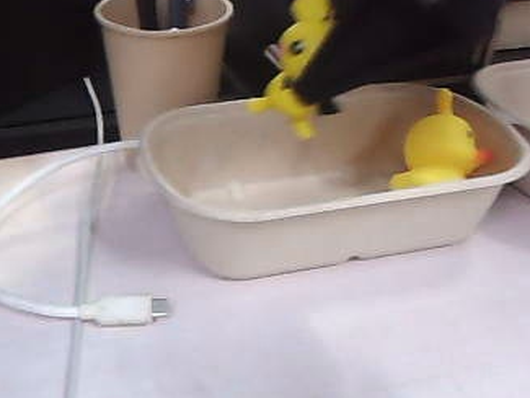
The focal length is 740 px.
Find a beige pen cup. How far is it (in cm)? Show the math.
Pixel: (162, 69)
Endpoints: (109, 69), (224, 44)
Apparent size = sqrt((224 - 109)**2 + (69 - 44)**2) = 118 px
Real size ~ 6.4 cm
Depth = focal length * real size / apparent size = 740 * 6.4 / 118 = 40.1 cm
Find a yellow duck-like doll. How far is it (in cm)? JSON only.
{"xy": [441, 152], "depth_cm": 37.0}
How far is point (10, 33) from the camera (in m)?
0.37
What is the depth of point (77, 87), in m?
0.51
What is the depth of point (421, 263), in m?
0.36
